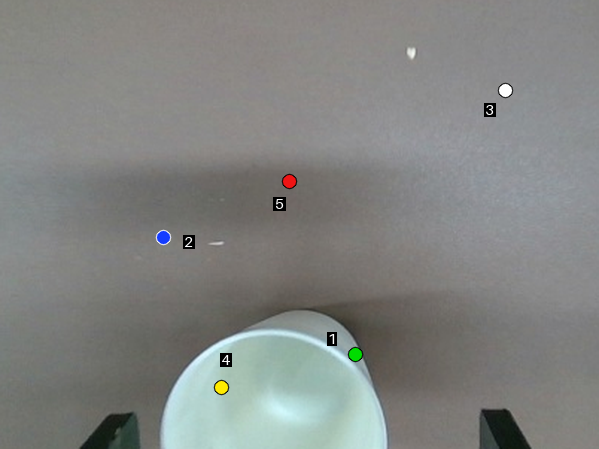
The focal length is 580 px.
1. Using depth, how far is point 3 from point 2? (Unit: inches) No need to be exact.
Approx. 7 inches.
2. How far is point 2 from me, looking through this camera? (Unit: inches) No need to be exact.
Approx. 11 inches.
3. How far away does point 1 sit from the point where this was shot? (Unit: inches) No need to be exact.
Approx. 9 inches.
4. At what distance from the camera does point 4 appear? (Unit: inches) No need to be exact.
Approx. 9 inches.
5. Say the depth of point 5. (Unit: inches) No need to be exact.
Approx. 11 inches.
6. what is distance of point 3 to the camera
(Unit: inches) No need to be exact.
Approx. 10 inches.
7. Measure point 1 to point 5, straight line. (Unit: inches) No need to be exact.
Approx. 3 inches.
